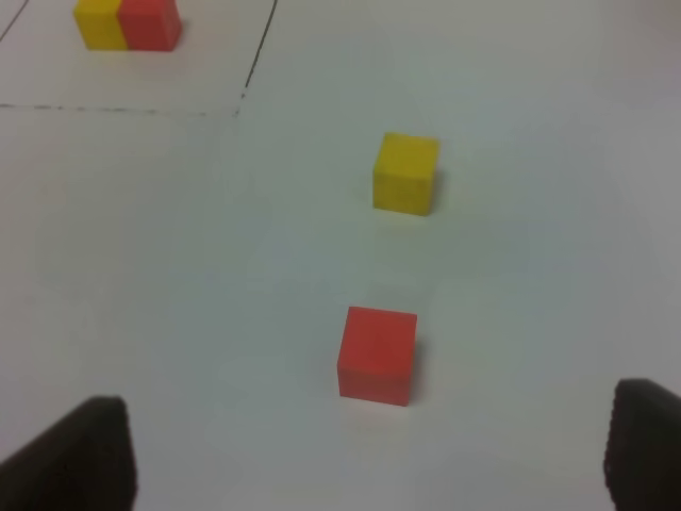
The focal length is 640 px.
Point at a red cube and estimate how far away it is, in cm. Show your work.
Location: (378, 355)
Edges: (371, 400), (381, 309)
Size in pixels = √((381 − 371)² + (400 − 309)²) = 92 px
True size ≈ 5.3 cm
Depth = focal length × true size / size in pixels = 640 × 5.3 / 92 = 36.9 cm
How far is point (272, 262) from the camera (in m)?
0.444
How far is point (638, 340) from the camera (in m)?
0.396
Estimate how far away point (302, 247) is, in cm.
45.2
